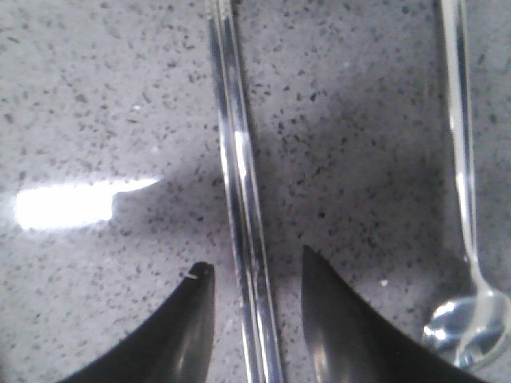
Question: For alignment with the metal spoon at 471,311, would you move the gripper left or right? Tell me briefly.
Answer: The answer is right.

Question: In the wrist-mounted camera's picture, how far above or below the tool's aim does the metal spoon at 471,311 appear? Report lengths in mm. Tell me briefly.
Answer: Roughly 28 mm down.

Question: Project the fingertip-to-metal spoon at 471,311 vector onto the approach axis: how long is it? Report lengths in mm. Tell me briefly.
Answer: The metal spoon at 471,311 is 27 mm ahead.

